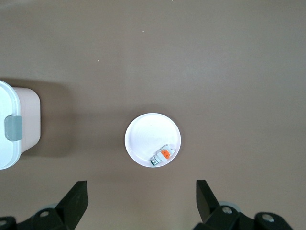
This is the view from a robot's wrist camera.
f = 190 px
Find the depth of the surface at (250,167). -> 63.5cm
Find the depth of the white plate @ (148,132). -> 61.8cm
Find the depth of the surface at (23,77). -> 60.2cm
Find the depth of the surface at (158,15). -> 57.0cm
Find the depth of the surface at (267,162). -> 63.1cm
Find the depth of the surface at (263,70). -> 58.8cm
